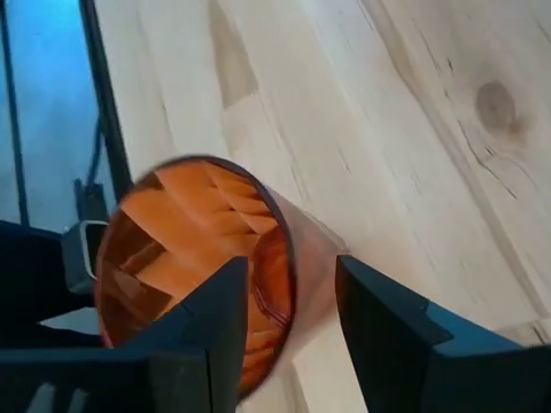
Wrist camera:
In this image, the depth of point x=484, y=109 is roughly 202 millimetres.
Point x=341, y=45 sits 245 millimetres from the camera.
In this image, the depth of point x=169, y=34 is roughly 323 millimetres.
In this image, the depth of point x=352, y=290 is roughly 90 millimetres.
The Euclidean distance from point x=125, y=121 to point x=341, y=45 measures 201 millimetres.
Of the two, point x=501, y=52 and point x=125, y=121, the farther is point x=125, y=121.
